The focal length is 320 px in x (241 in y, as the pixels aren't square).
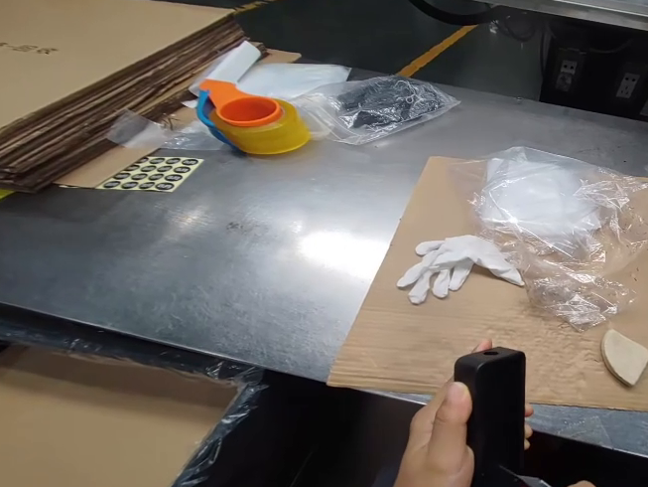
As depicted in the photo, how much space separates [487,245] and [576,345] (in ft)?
0.604

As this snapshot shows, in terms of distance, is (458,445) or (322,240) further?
(322,240)

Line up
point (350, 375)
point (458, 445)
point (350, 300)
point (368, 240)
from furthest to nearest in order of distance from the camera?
point (368, 240), point (350, 300), point (350, 375), point (458, 445)

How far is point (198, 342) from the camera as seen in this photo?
432mm

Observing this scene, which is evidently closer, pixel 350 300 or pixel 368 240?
pixel 350 300

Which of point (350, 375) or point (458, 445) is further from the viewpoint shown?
point (350, 375)

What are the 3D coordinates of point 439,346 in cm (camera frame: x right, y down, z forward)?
(9.8, 13.8, 31.0)

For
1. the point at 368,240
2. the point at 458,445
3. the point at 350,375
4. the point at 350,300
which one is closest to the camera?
the point at 458,445

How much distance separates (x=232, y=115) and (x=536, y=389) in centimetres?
62.6

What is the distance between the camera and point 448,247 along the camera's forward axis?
0.363 m

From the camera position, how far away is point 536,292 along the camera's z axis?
0.278m

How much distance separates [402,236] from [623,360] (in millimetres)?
324

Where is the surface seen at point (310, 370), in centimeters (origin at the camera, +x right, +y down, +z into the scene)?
(-1.7, 16.5, 35.7)

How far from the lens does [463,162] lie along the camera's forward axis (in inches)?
18.72

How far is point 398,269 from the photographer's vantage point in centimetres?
39.7

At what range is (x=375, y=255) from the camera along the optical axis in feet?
1.389

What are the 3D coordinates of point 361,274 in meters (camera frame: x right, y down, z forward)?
(0.036, 0.047, 0.412)

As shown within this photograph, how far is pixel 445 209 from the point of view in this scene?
42.9 centimetres

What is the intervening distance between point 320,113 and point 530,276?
0.480m

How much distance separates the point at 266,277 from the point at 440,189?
0.847 ft

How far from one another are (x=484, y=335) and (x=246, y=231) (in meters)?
0.347

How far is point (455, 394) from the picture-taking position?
17.0cm

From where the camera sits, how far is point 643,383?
0.638ft
